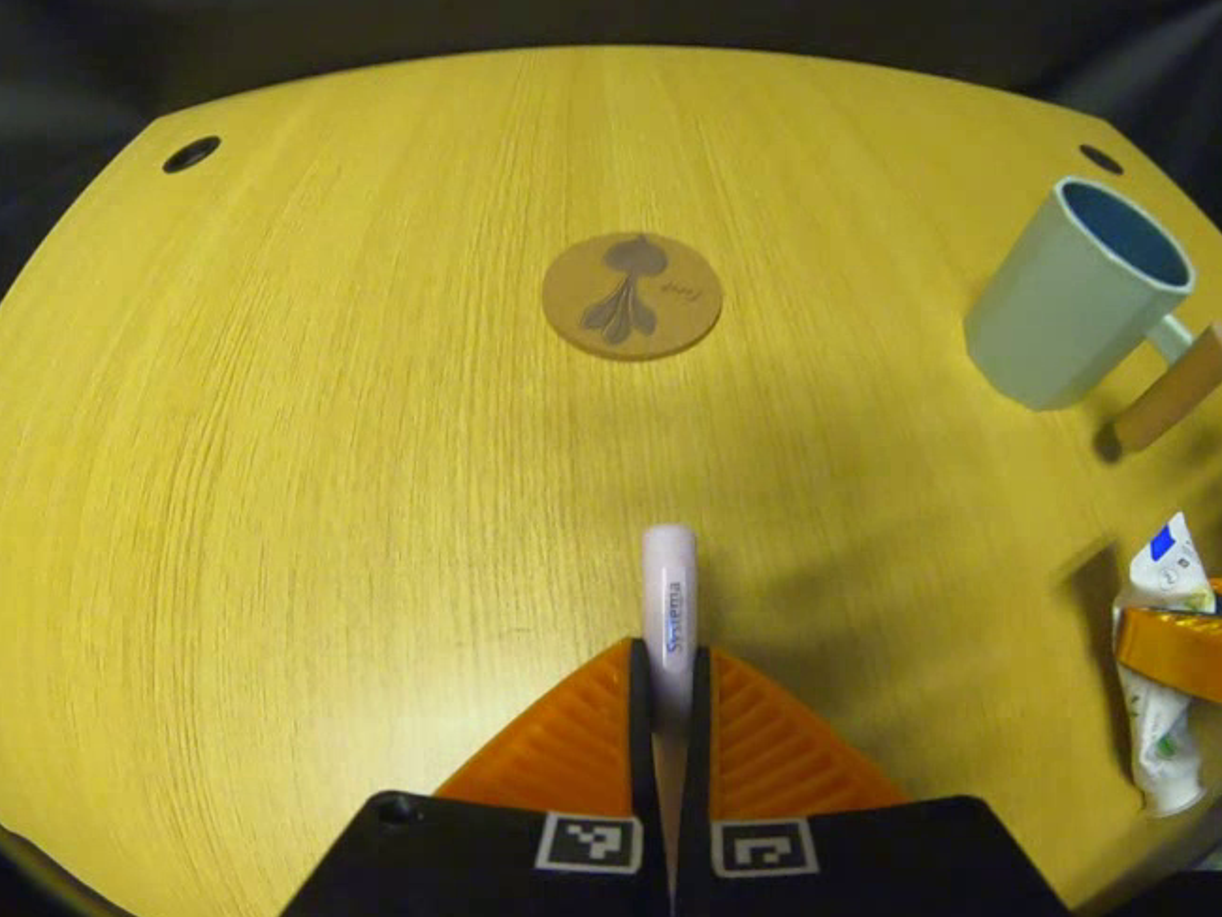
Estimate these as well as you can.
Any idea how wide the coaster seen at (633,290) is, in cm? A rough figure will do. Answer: About 9 centimetres.
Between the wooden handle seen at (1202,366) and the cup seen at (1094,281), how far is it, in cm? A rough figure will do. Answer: About 6 centimetres.
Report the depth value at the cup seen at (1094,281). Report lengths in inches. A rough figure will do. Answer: About 8 inches.
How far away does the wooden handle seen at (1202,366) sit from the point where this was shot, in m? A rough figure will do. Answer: About 0.17 metres.
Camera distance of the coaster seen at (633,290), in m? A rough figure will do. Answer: About 0.29 metres.
